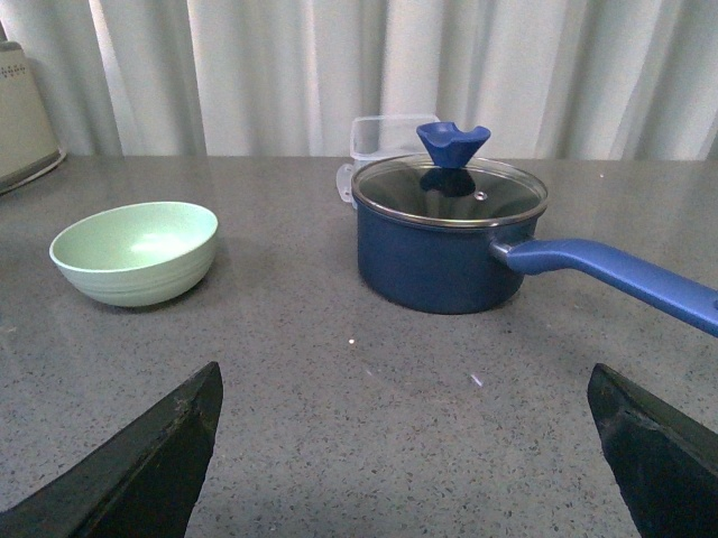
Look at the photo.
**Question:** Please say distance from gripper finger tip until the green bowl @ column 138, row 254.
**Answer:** ~41.2 cm

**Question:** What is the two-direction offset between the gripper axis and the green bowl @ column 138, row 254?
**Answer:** left 22.9 cm and down 13.5 cm

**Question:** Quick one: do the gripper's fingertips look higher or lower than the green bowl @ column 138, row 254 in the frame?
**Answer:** lower

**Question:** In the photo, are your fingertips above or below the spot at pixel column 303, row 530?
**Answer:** above

